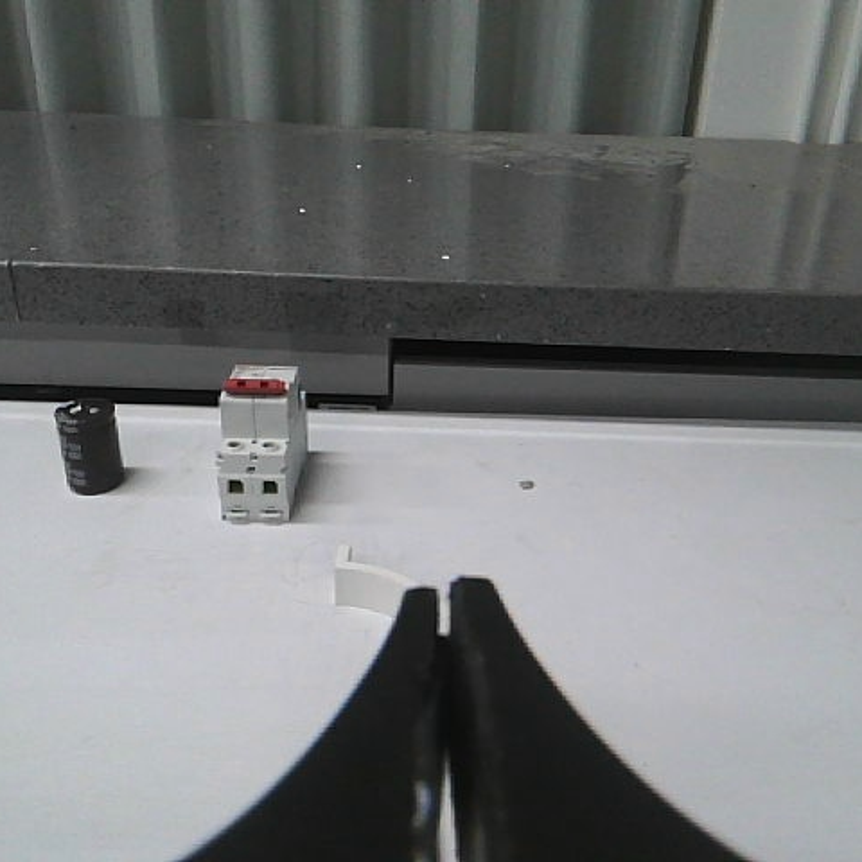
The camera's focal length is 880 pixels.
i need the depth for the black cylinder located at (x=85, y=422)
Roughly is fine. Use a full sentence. The z-distance from the camera to the black cylinder located at (x=85, y=422) is 47 cm.
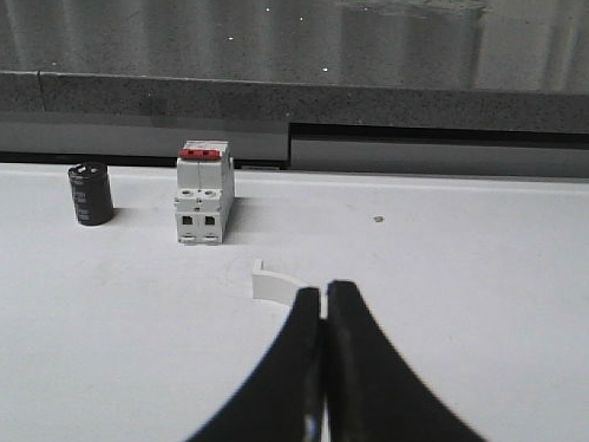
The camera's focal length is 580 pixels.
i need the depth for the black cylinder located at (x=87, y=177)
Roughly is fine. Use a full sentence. The z-distance from the camera to the black cylinder located at (x=87, y=177) is 47 cm.
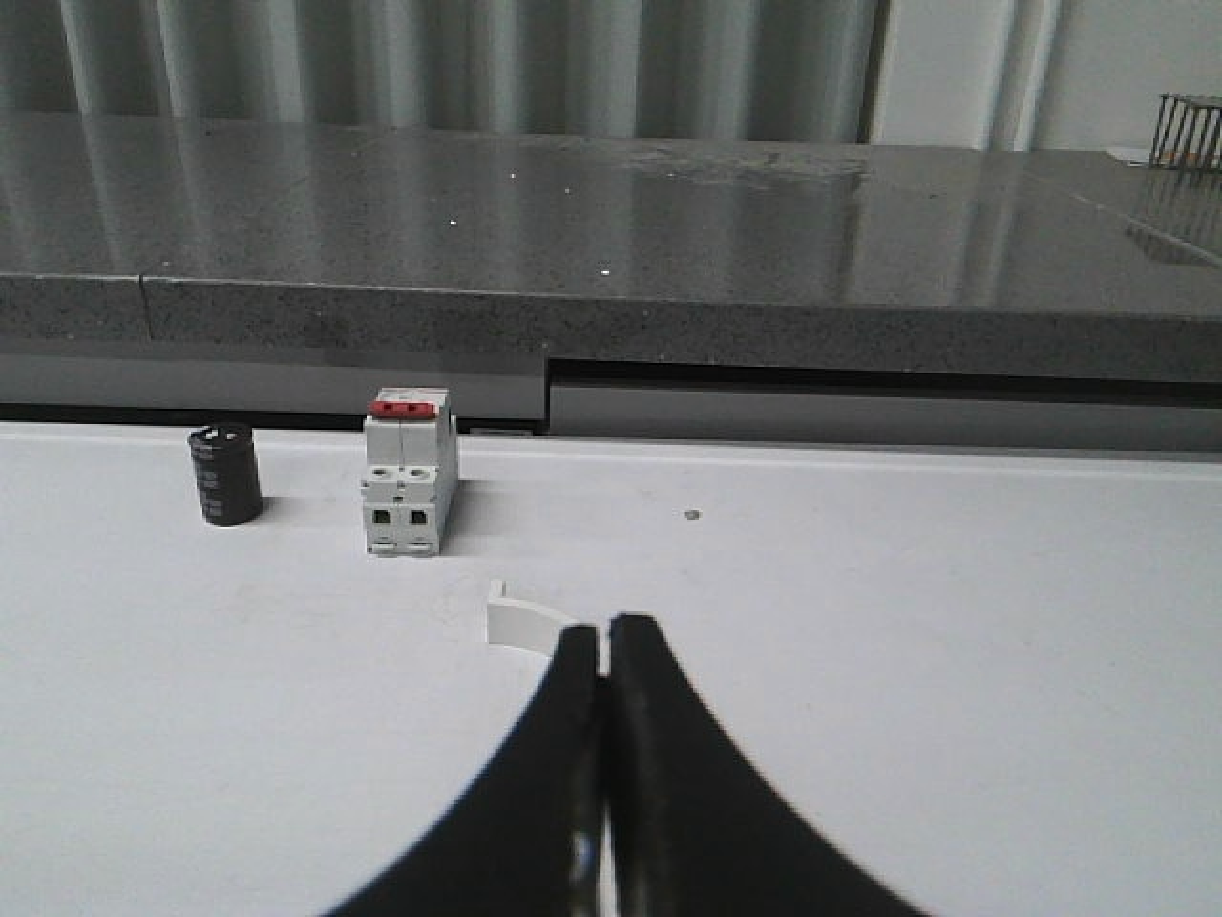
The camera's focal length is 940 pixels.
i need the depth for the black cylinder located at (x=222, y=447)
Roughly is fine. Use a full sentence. The z-distance from the camera to the black cylinder located at (x=222, y=447) is 47 cm.
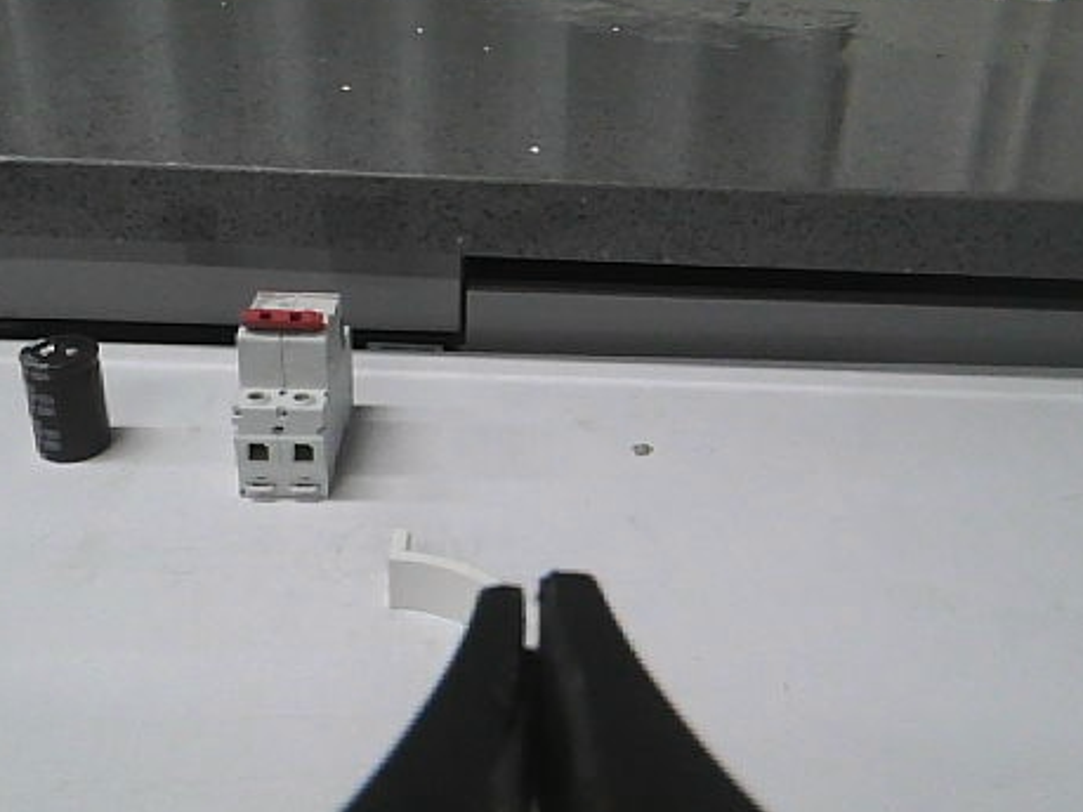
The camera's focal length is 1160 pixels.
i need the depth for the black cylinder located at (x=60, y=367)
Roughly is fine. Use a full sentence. The z-distance from the camera to the black cylinder located at (x=60, y=367) is 47 cm.
